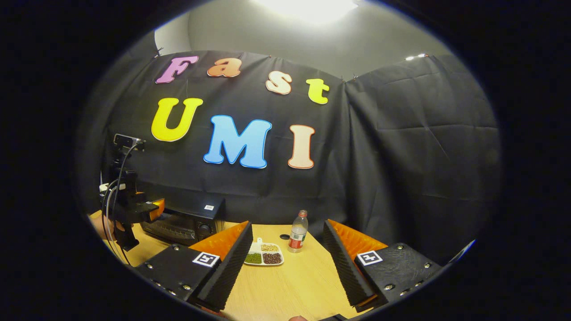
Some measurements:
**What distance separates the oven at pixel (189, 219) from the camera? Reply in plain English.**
The oven at pixel (189, 219) has a depth from the camera of 313 mm.

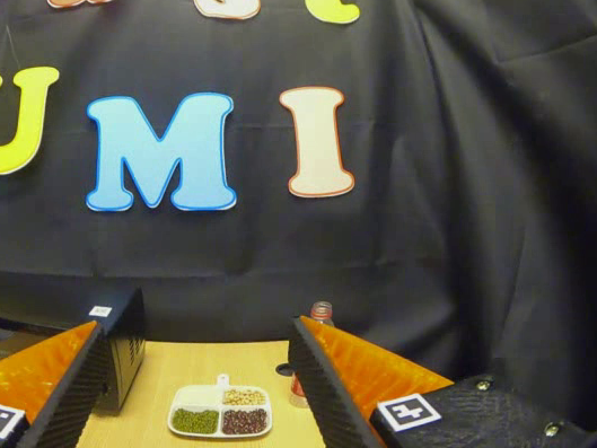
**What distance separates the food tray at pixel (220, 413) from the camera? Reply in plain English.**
The food tray at pixel (220, 413) has a depth from the camera of 451 mm.

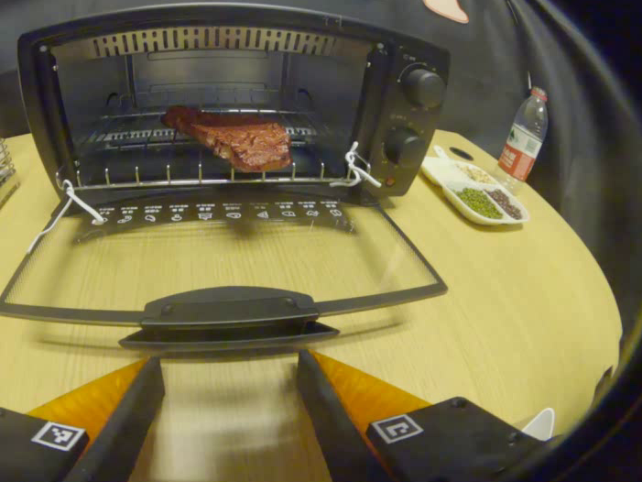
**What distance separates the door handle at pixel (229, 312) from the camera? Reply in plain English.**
The door handle at pixel (229, 312) has a depth from the camera of 141 mm.

